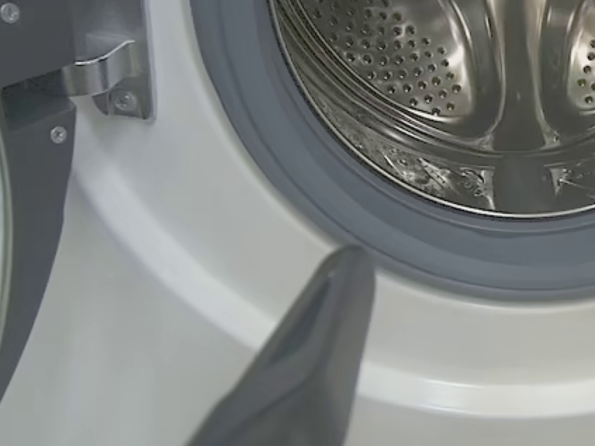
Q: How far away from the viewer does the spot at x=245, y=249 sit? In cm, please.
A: 39.4 cm, roughly.
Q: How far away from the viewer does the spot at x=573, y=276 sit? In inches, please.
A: I'd say 14.7 in.
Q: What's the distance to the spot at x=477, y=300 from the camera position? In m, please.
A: 0.396 m, roughly.
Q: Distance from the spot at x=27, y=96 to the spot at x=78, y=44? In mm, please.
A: My estimate is 28 mm.
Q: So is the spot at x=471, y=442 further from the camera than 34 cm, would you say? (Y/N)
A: Y
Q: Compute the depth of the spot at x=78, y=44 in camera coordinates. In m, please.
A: Around 0.319 m.
